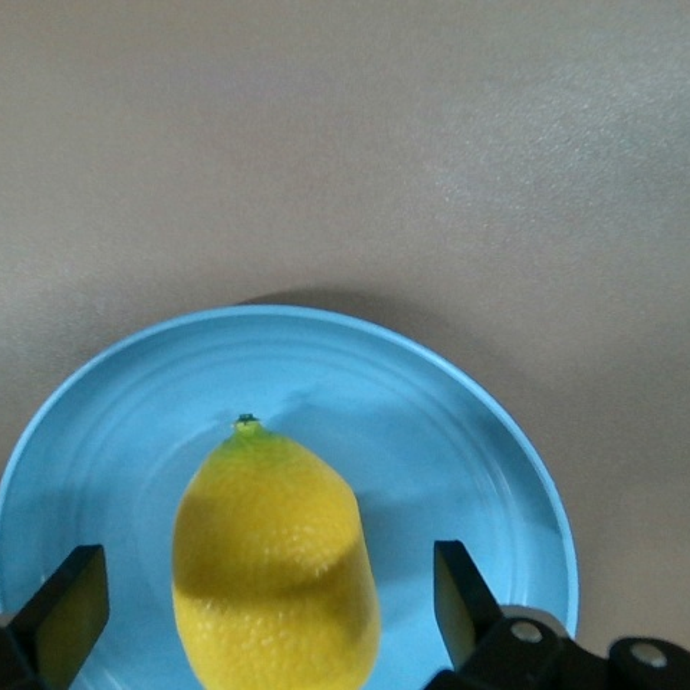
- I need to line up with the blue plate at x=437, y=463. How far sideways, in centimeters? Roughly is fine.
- Right by 5cm.
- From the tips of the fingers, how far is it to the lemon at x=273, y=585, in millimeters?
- 23mm.
